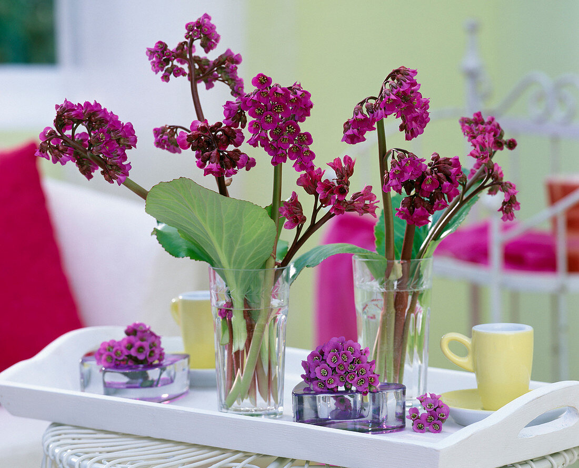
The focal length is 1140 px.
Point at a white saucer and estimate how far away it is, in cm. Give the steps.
Position in the image: (475, 411)
Edge pixels: (441, 399), (560, 415)
Size in pixels = √((560 - 441)² + (415 - 399)²) = 120 px
Actual size ≈ 10.9 cm
Depth = focal length × actual size / size in pixels = 1140 × 10.9 / 120 = 103.5 cm
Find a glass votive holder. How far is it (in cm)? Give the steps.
Position in the image: (352, 408)
Edge pixels: (293, 405), (404, 410)
Size in pixels = √((404 - 293)² + (410 - 405)²) = 111 px
Actual size ≈ 9.7 cm
Depth = focal length × actual size / size in pixels = 1140 × 9.7 / 111 = 99.6 cm
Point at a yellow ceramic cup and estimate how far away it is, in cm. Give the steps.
Position in the image: (496, 360)
Edge pixels: (472, 328), (522, 394)
Size in pixels = √((522 - 472)² + (394 - 328)²) = 83 px
Actual size ≈ 7.5 cm
Depth = focal length × actual size / size in pixels = 1140 × 7.5 / 83 = 103.0 cm
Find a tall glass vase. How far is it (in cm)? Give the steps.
Position in the image: (249, 338)
Edge pixels: (248, 270), (252, 415)
Size in pixels = √((252 - 248)² + (415 - 270)²) = 145 px
Actual size ≈ 13.0 cm
Depth = focal length × actual size / size in pixels = 1140 × 13.0 / 145 = 102.2 cm
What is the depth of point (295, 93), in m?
0.93
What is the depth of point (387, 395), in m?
1.00
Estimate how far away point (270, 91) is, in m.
0.93
